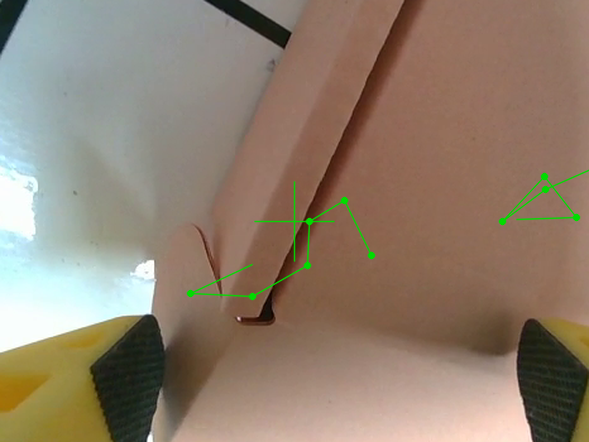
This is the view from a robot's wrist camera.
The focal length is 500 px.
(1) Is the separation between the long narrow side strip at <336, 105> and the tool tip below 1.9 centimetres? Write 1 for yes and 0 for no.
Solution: 0
